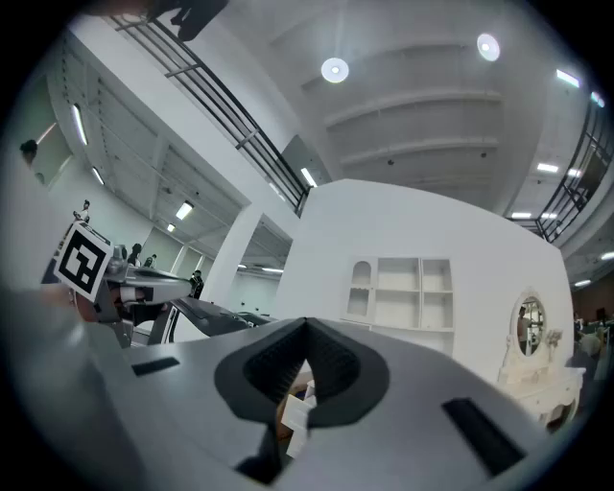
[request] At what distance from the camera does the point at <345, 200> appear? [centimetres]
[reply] 234.9 centimetres
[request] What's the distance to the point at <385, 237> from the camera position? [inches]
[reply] 66.2 inches
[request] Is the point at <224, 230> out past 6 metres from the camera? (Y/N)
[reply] N
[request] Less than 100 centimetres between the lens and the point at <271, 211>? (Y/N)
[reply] N
